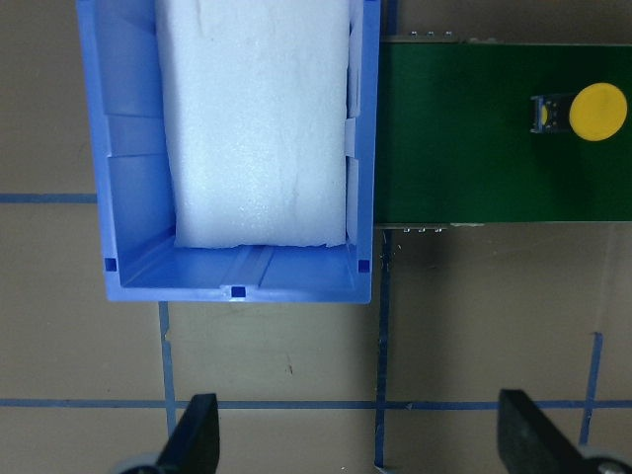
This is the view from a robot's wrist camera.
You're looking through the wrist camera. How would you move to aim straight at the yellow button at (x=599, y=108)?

I'd say 18.2 cm to the right and 13.0 cm up.

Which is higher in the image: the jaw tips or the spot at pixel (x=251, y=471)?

The jaw tips are higher in the image.

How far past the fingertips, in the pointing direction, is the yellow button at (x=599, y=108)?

17.5 cm more.

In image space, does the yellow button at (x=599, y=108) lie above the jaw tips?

Yes.

